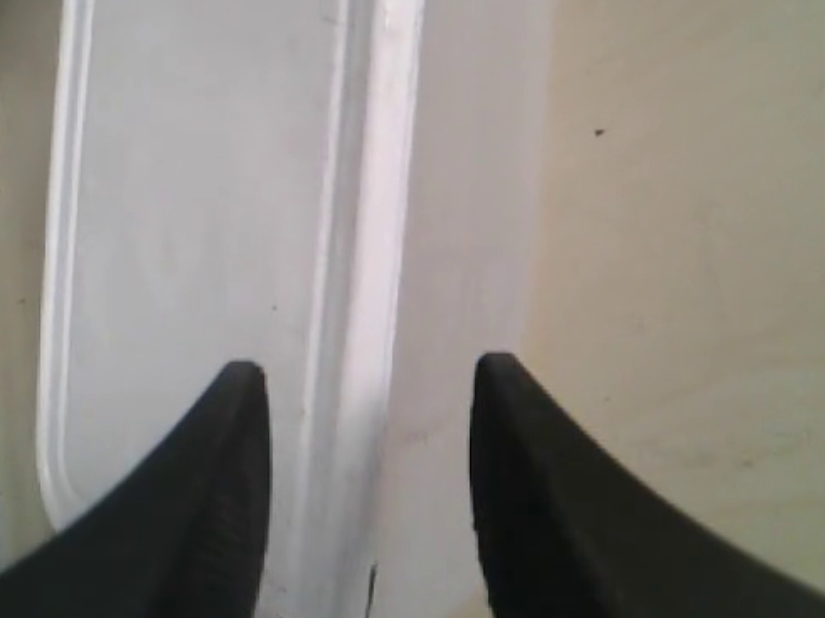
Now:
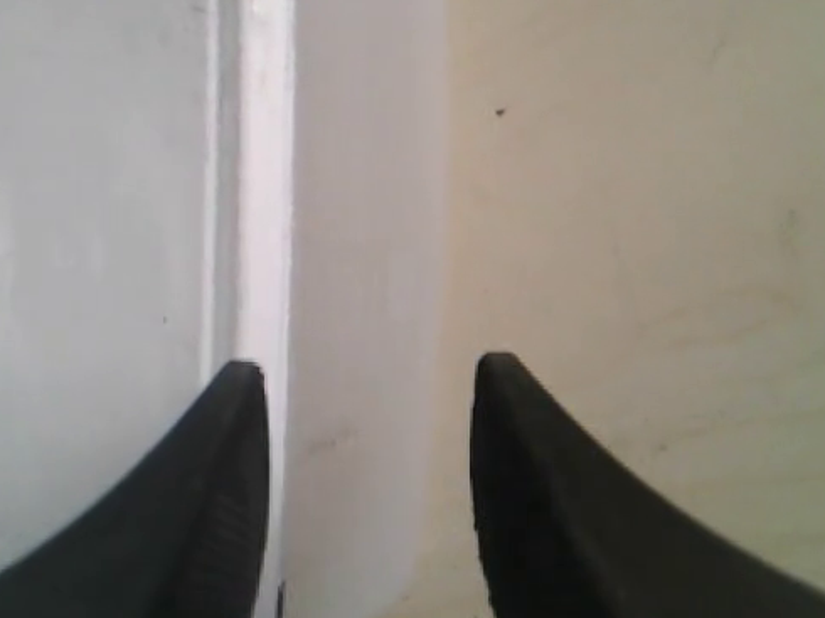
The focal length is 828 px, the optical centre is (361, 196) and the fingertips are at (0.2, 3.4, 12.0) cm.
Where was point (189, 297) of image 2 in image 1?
[299, 288]
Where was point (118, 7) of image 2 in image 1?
[248, 17]
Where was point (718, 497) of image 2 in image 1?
[802, 514]
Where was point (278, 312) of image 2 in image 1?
[387, 307]
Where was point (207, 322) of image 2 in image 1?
[317, 312]
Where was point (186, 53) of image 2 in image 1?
[312, 61]
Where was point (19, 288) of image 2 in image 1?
[128, 273]
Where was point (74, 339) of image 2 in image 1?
[180, 322]
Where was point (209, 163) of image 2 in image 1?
[328, 165]
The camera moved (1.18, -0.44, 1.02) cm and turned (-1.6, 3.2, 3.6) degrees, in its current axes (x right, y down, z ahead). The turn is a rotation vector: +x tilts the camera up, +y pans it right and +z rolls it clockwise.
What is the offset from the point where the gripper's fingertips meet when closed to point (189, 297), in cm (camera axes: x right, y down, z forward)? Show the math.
In image 1: (299, 288)
Lens distortion: small
With the camera's turn undone = (299, 288) rotated by (1.6, -3.2, -3.6) degrees = (258, 270)
Parallax in x = 258 - 189 = 69 px
Pixels from centre = 258 - 361 = -103 px
Depth = (focal length × move right - pixels from centre × move ahead) / parallax = (828 × 1.18 - (-103) × 1.02) / 69 = (977.04 - (-105.06)) / 69 = 1082.1 / 69 = 15.7 cm
Right of the camera = (x - centre x) × depth / focal length = (189 - 361) × 15.7 / 828 = -3.3 cm
Down from the camera = (y - centre y) × depth / focal length = (297 - 196) × 15.7 / 828 = 1.9 cm
From the fingertips = (right, down, depth) - fingertips = (-3.3, 1.9, 15.7) - (0.2, 3.4, 12.0) = (-3.5, -1.5, 3.7) cm
If I closed now, would that point be between the fingertips? no
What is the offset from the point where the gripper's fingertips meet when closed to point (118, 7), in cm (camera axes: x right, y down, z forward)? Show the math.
In image 1: (248, 17)
Lens distortion: small
With the camera's turn undone = (248, 17) rotated by (1.6, -3.2, -3.6) degrees = (188, 0)
Parallax in x = 188 - 118 = 70 px
Pixels from centre = 188 - 361 = -173 px
Depth = (focal length × move right - pixels from centre × move ahead) / parallax = (828 × 1.18 - (-173) × 1.02) / 70 = (977.04 - (-176.46)) / 70 = 1153.5 / 70 = 16.5 cm
Right of the camera = (x - centre x) × depth / focal length = (118 - 361) × 16.5 / 828 = -4.8 cm
Down from the camera = (y - centre y) × depth / focal length = (7 - 196) × 16.5 / 828 = -3.8 cm
From the fingertips = (right, down, depth) - fingertips = (-4.8, -3.8, 16.5) - (0.2, 3.4, 12.0) = (-5.0, -7.2, 4.5) cm
If I closed now, would that point be between the fingertips? no
